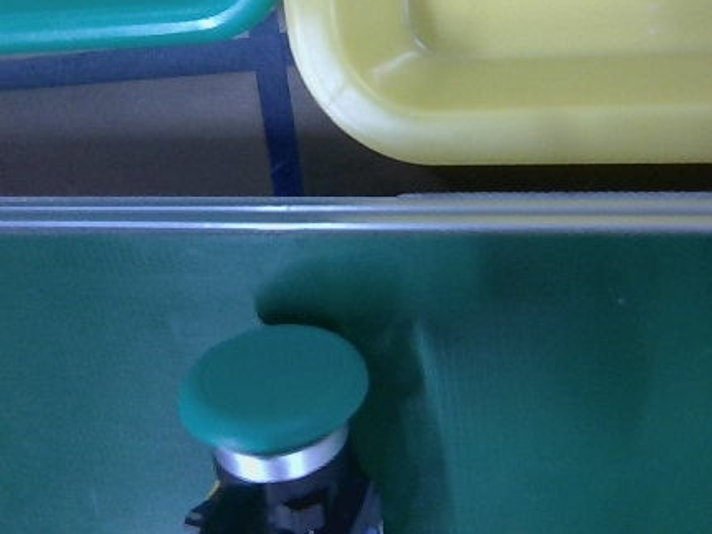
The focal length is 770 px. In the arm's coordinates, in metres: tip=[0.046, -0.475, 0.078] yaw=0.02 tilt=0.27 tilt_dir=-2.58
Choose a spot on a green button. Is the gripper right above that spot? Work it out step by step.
Green button: pixel (273, 389)
Where the gripper would land: (505, 464)
Error right in the picture ≈ -0.047 m
Error up in the picture ≈ 0.022 m
Picture right, in the arm's axes = (cos(yaw), sin(yaw)) = (cos(0.02), sin(0.02)) = (1.000, 0.020)
Picture up, in the arm's axes = (-sin(yaw), cos(yaw)) = (-0.020, 1.000)
Move = error right × picture right + error up × picture up = -0.047 × (1.000, 0.020) + 0.022 × (-0.020, 1.000) = (-0.047, 0.021) m
Goal = tip + move = (0.046, -0.475) + (-0.047, 0.021) = (-0.001, -0.454) m
Distance to move = √((-0.047)² + 0.021²) = 0.051 m
Lined up (within 0.02 m)? 0.051 ≥ 0.02, so no
